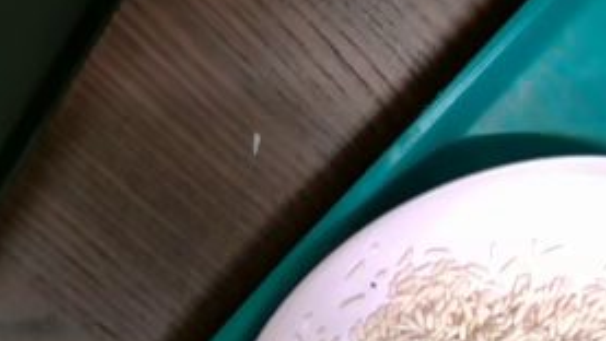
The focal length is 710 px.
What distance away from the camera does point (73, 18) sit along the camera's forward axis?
0.178 metres

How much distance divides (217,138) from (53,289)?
0.206ft

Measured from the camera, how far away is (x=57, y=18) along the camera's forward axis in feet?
0.583

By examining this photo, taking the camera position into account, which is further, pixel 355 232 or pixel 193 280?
pixel 193 280

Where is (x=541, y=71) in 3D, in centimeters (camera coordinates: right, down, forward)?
(6.3, -2.6, 19.6)

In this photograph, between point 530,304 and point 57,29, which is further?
point 530,304

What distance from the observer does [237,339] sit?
0.623 feet

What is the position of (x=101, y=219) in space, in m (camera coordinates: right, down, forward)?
(-0.055, 0.014, 0.191)

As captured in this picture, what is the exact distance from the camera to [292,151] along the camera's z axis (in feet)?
0.637

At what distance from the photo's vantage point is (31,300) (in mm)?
193

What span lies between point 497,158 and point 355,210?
43 mm

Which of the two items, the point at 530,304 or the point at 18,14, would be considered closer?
the point at 18,14

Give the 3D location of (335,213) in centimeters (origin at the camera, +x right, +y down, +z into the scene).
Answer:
(0.8, 1.1, 18.6)

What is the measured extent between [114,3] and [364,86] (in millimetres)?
68

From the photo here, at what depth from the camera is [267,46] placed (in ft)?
0.616

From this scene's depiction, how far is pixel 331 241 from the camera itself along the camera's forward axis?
18.8cm

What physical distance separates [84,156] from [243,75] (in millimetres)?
47

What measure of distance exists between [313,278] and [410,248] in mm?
27

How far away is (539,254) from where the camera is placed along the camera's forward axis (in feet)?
0.640

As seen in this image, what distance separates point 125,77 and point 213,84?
0.023 m

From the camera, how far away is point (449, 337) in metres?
0.197
